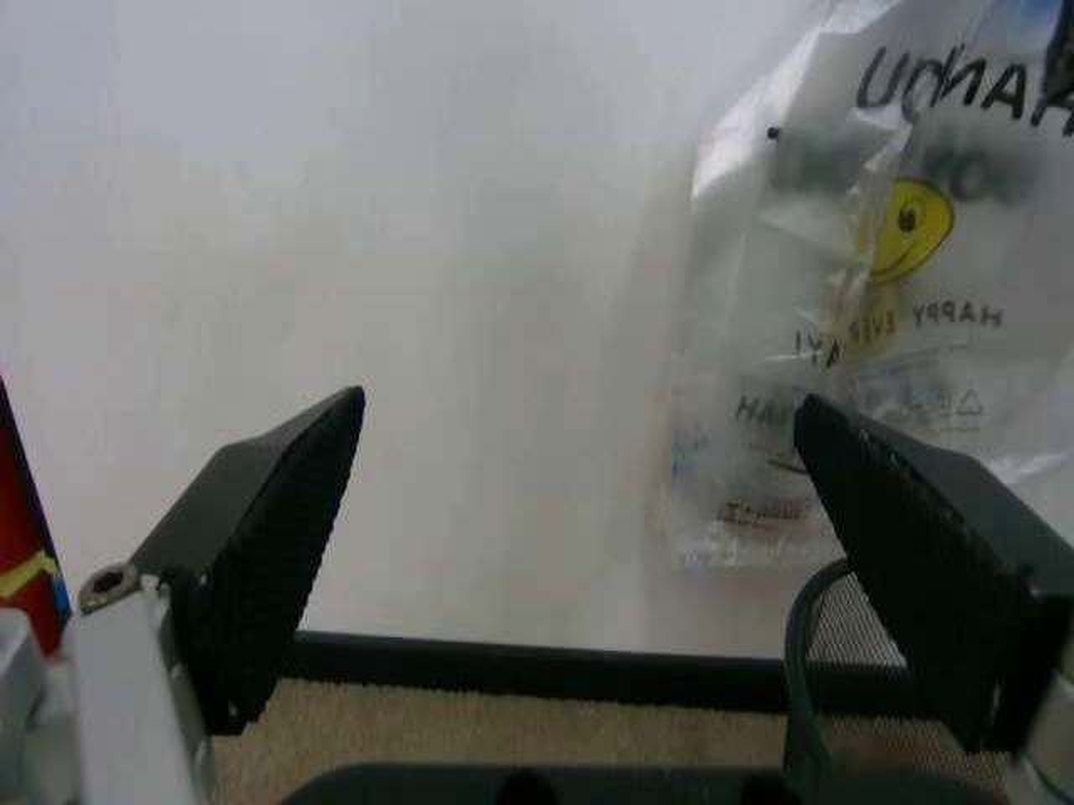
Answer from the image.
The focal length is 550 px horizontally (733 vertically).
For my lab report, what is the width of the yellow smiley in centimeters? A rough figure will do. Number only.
5
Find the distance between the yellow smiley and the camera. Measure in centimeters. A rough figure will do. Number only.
42
